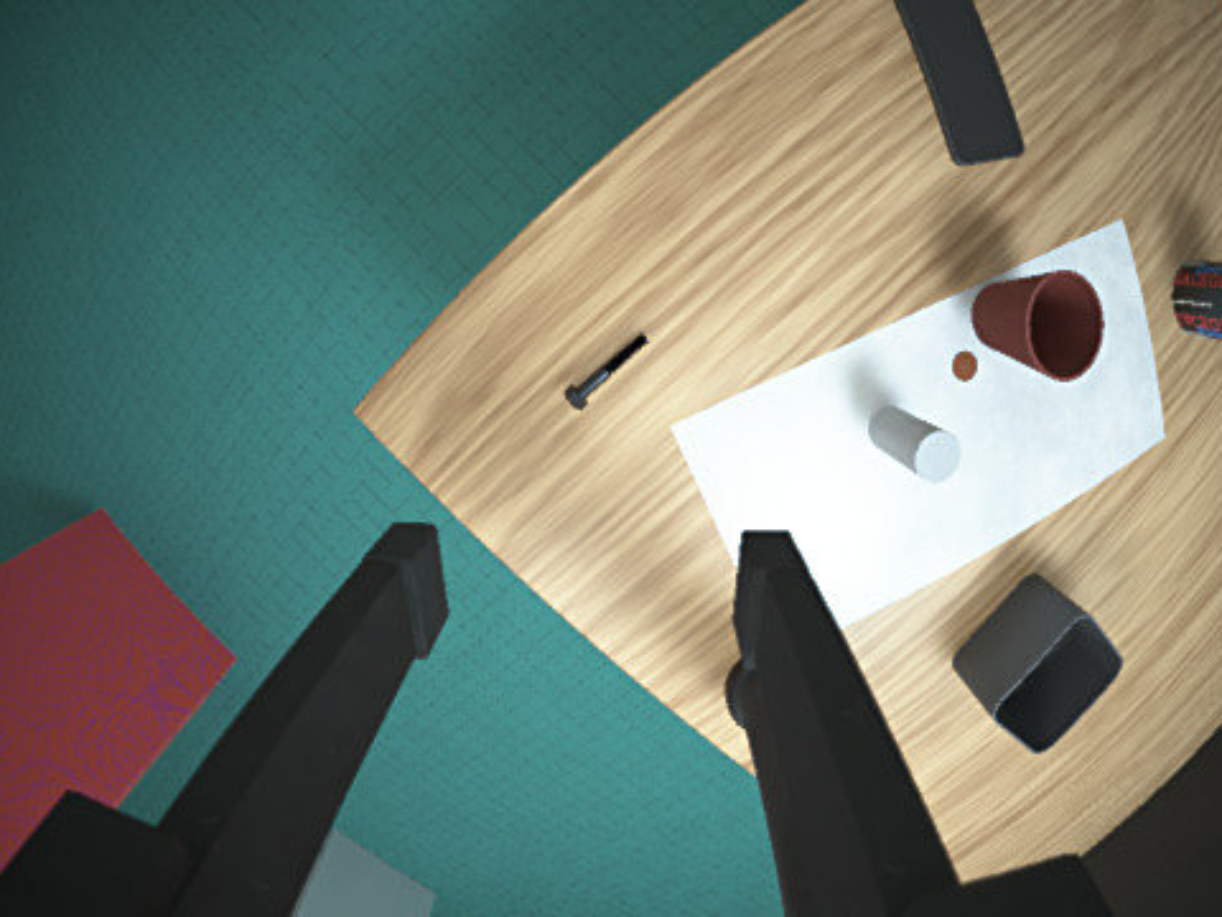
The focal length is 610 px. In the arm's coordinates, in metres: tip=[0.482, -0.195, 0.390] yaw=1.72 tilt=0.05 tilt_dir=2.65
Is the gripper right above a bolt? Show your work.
Bolt: pixel (602, 373)
Where the gripper would land: (609, 376)
Gap right in the image ~ -0.006 m
Gap up in the image ~ 0.003 m
Image right, in the arm's axes = (cos(yaw), sin(yaw)) = (cos(1.72), sin(1.72)) = (-0.149, 0.989)
Image up, in the arm's axes = (-sin(yaw), cos(yaw)) = (-0.989, -0.149)
Move = gap right * image right + gap up * image up = -0.006 * (-0.149, 0.989) + 0.003 * (-0.989, -0.149) = (-0.002, -0.006) m
Target = tip + move = (0.482, -0.195) + (-0.002, -0.006) = (0.480, -0.201) m
Distance to move = sqrt((-0.002)**2 + (-0.006)**2) = 0.006 m
Lined up (within 0.02 m)? 0.006 < 0.02, so yes
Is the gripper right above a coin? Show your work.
Coin: pixel (966, 365)
Where the gripper would land: (609, 376)
Gap right in the image ~ 0.269 m
Gap up in the image ~ 0.015 m
Image right, in the arm's axes = (cos(yaw), sin(yaw)) = (cos(1.72), sin(1.72)) = (-0.149, 0.989)
Image up, in the arm's axes = (-sin(yaw), cos(yaw)) = (-0.989, -0.149)
Move = gap right * image right + gap up * image up = 0.269 * (-0.149, 0.989) + 0.015 * (-0.989, -0.149) = (-0.055, 0.264) m
Target = tip + move = (0.482, -0.195) + (-0.055, 0.264) = (0.427, 0.069) m
Distance to move = sqrt((-0.055)**2 + 0.264**2) = 0.270 m
Lined up (within 0.02 m)? 0.270 >= 0.02, so no
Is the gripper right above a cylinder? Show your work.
Cylinder: pixel (915, 444)
Where the gripper would land: (609, 376)
Gap right in the image ~ 0.191 m
Gap up in the image ~ -0.029 m
Image right, in the arm's axes = (cos(yaw), sin(yaw)) = (cos(1.72), sin(1.72)) = (-0.149, 0.989)
Image up, in the arm's axes = (-sin(yaw), cos(yaw)) = (-0.989, -0.149)
Move = gap right * image right + gap up * image up = 0.191 * (-0.149, 0.989) + (-0.029) * (-0.989, -0.149) = (0.000, 0.193) m
Target = tip + move = (0.482, -0.195) + (0.000, 0.193) = (0.482, -0.002) m
Distance to move = sqrt(0.000**2 + 0.193**2) = 0.193 m
Lined up (within 0.02 m)? 0.193 >= 0.02, so no
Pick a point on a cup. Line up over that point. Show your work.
Cup: pixel (1052, 322)
Where the gripper would land: (609, 376)
Gap right in the image ~ 0.326 m
Gap up in the image ~ 0.056 m
Image right, in the arm's axes = (cos(yaw), sin(yaw)) = (cos(1.72), sin(1.72)) = (-0.149, 0.989)
Image up, in the arm's axes = (-sin(yaw), cos(yaw)) = (-0.989, -0.149)
Move = gap right * image right + gap up * image up = 0.326 * (-0.149, 0.989) + 0.056 * (-0.989, -0.149) = (-0.104, 0.314) m
Target = tip + move = (0.482, -0.195) + (-0.104, 0.314) = (0.378, 0.119) m
Distance to move = sqrt((-0.104)**2 + 0.314**2) = 0.331 m
Lined up before the move (within 0.02 m)? 0.331 >= 0.02, so no
